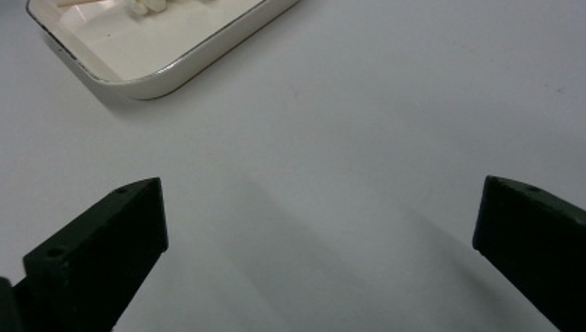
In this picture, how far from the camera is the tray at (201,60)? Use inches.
6.4 in

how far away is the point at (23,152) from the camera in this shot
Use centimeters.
15.7 cm

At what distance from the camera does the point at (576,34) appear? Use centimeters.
15.6 cm

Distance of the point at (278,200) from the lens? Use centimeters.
12.7 cm

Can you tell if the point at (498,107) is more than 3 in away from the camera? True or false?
true

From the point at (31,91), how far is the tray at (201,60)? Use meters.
0.109 m

